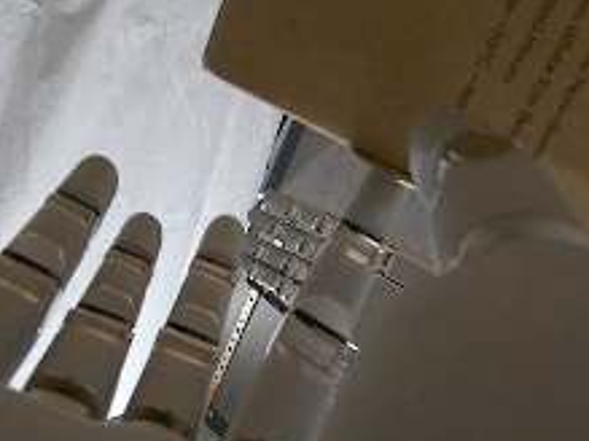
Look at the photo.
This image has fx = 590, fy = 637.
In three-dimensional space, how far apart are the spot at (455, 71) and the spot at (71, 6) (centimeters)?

74.2

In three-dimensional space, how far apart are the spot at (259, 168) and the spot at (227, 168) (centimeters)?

11.0

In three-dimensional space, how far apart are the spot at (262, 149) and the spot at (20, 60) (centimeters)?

57.8

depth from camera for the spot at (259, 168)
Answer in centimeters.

127.8

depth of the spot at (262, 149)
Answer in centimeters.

125.6

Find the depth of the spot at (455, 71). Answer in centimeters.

16.0

